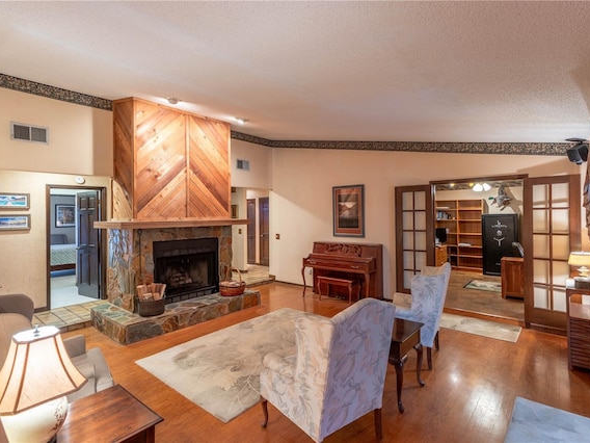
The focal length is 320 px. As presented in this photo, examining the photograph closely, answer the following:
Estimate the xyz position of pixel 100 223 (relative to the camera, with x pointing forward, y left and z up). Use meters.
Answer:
(4.42, 2.72, -0.02)

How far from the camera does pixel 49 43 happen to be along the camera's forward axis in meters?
2.64

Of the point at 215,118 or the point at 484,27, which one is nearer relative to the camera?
the point at 484,27

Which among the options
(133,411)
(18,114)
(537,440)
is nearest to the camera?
(133,411)

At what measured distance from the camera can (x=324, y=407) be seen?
73.3 inches

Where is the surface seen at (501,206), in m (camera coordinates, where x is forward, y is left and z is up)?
(8.35, -5.46, 0.40)

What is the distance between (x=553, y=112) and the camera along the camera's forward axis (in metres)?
2.83

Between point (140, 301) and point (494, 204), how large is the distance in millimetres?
8764

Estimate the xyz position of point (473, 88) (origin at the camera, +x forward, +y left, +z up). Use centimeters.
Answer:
(245, -139, 103)

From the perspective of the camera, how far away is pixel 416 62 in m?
2.15

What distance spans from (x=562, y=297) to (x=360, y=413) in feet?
12.2

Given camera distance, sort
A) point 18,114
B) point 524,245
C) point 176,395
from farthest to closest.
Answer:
point 524,245, point 18,114, point 176,395

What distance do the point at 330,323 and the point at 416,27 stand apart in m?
1.70

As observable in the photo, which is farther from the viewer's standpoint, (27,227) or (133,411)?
(27,227)

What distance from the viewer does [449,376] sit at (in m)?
3.05

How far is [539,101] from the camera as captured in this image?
2541 mm

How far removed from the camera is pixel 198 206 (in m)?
5.04

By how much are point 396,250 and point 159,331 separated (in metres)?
3.95

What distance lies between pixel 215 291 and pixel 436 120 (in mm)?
4167

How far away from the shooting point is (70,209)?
8770 mm

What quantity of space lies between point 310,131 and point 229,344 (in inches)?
138

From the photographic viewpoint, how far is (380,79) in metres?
2.52

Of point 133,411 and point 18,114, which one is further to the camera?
point 18,114
